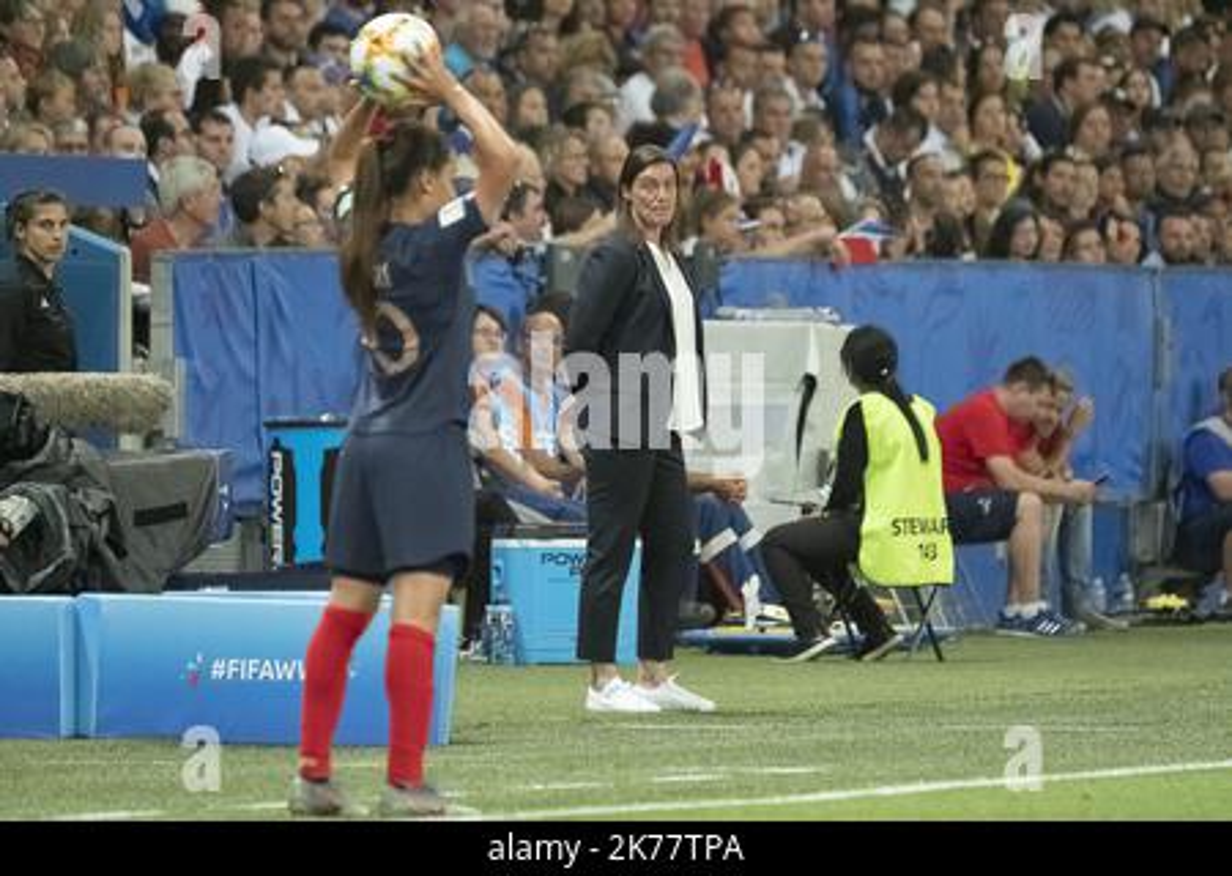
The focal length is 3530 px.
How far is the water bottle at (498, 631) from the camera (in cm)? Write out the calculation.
Edge pixels: (497, 604), (500, 664)
Actual size ~ 29.7 cm
Size in the image = sqrt((500 - 497)**2 + (664 - 604)**2) = 60 px
Distance from the camera = focal length * actual size / size in the image = 3530 * 29.7 / 60 = 1747.3 cm
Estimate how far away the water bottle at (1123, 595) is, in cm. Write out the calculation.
Edge pixels: (1125, 572), (1125, 612)
Actual size ~ 24.8 cm
Size in the image = 612 - 572 = 40 px
Distance from the camera = focal length * actual size / size in the image = 3530 * 24.8 / 40 = 2188.6 cm
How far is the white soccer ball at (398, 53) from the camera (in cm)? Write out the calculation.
Edge pixels: (395, 12), (395, 106)
Actual size ~ 26.8 cm
Size in the image = 106 - 12 = 94 px
Distance from the camera = focal length * actual size / size in the image = 3530 * 26.8 / 94 = 1006.4 cm
